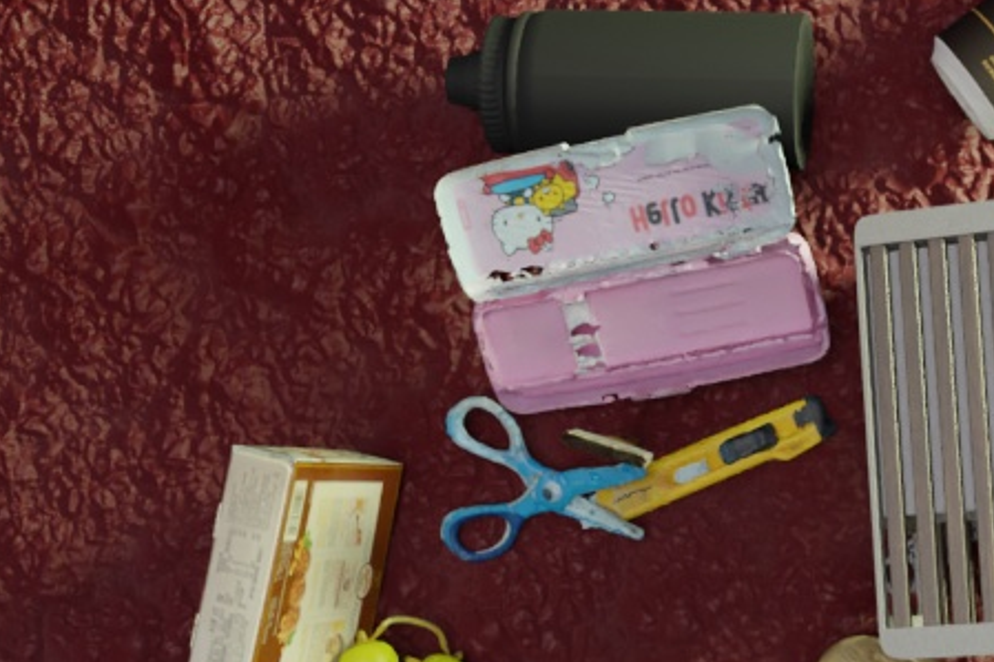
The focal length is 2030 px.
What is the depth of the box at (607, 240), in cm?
113.3
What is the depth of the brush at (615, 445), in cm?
111.3
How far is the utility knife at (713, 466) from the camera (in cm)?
117.1
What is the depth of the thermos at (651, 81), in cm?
114.2
